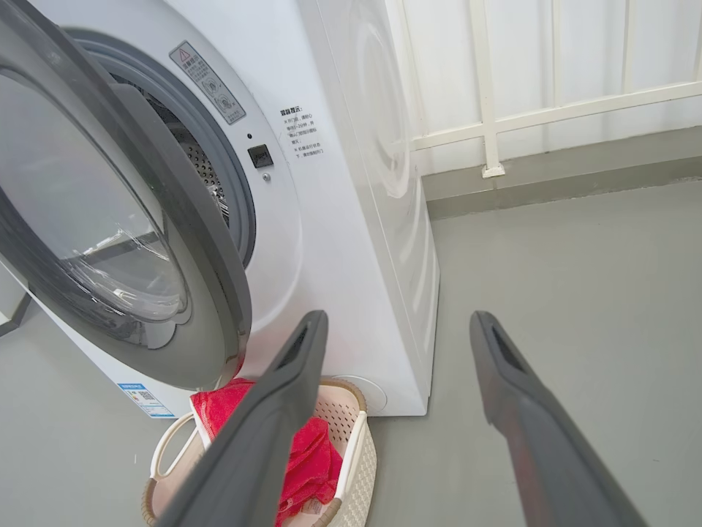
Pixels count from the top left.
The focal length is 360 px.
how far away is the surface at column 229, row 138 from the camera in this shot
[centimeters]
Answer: 40.4
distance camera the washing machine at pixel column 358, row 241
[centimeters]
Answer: 41.0
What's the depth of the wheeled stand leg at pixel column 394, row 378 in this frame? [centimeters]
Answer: Not in the image.
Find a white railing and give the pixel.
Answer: column 585, row 108
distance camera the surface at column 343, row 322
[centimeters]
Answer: 48.1
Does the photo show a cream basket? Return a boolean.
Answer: True
